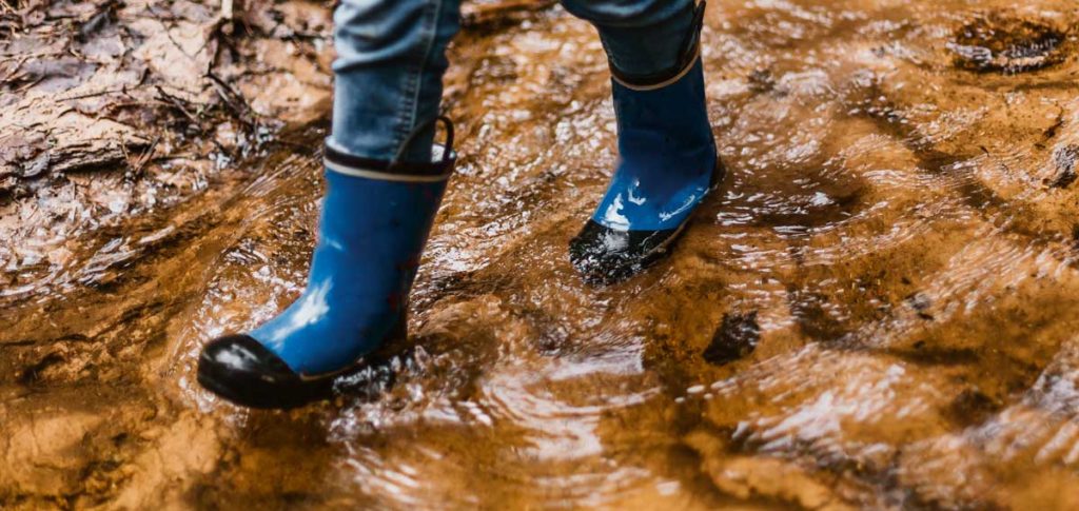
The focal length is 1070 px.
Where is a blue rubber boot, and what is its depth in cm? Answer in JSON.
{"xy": [339, 283], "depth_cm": 82.8}
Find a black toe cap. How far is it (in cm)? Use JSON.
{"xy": [256, 375], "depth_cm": 79.8}
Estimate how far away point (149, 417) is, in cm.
85.6
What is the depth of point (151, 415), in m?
0.858
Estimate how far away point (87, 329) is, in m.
0.959
